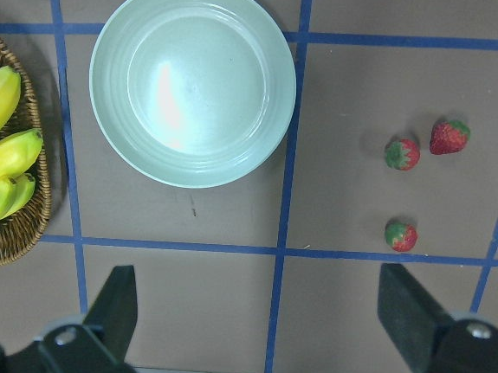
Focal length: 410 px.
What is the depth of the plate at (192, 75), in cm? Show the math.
True span ≈ 19.5 cm
Edge pixels: (89, 83), (295, 83)
Apparent span = 295 - 89 = 206 px
Distance from the camera = focal length × true span / apparent span = 410 × 19.5 / 206 = 38.8 cm
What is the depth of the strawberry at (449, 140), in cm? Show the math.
True span ≈ 3.0 cm
Edge pixels: (449, 121), (449, 152)
Apparent span = 152 - 121 = 31 px
Distance from the camera = focal length × true span / apparent span = 410 × 3.0 / 31 = 39.7 cm
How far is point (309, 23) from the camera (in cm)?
38.4
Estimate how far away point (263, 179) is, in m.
0.438
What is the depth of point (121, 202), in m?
0.455
